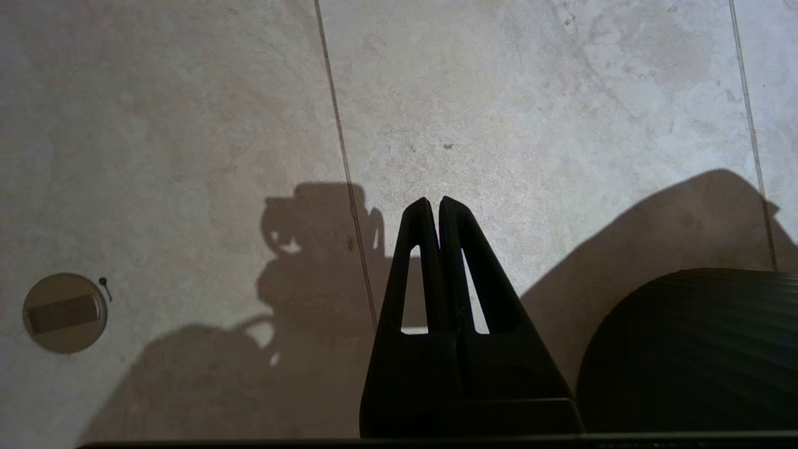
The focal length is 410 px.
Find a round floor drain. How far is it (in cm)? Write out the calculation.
Position in the image: (65, 312)
Endpoints: (65, 273), (65, 352)
Size in the image = 352 - 273 = 79 px
Actual size ≈ 5.7 cm
Distance from the camera = focal length × actual size / size in the image = 410 × 5.7 / 79 = 29.6 cm
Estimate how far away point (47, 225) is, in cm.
28.6
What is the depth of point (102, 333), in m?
0.29
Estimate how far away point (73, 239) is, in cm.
28.7
